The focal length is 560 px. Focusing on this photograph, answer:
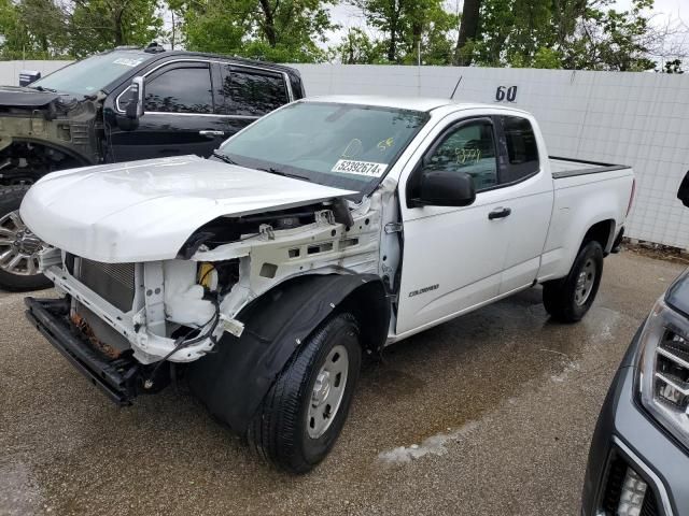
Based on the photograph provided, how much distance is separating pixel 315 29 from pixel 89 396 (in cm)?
1902

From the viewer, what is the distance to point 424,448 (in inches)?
120

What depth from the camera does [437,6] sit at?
2044 centimetres

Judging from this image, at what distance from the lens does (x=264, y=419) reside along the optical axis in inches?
97.4

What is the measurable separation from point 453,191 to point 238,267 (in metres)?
1.21

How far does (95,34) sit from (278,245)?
2657 cm

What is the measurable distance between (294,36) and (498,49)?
687cm

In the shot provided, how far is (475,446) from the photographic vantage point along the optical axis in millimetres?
3121

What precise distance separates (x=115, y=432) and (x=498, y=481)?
6.53 feet

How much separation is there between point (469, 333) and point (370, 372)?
1.23m

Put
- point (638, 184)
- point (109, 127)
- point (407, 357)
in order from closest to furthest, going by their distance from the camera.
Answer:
point (407, 357), point (109, 127), point (638, 184)

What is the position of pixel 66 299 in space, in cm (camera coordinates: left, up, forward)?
(148, -22, 299)

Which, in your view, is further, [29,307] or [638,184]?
[638,184]

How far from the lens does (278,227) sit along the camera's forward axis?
8.33 ft

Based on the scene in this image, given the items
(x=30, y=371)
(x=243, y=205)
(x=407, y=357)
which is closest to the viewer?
(x=243, y=205)

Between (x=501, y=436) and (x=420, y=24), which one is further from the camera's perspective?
(x=420, y=24)

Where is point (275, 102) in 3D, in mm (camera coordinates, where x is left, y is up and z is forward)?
(801, 1795, 6492)

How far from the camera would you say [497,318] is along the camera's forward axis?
16.8 feet

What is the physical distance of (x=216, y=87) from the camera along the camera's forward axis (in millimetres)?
5922

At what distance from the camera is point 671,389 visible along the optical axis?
1.77 meters

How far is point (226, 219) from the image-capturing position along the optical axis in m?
2.32

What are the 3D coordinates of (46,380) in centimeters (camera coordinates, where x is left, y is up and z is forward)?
(179, -73, 338)
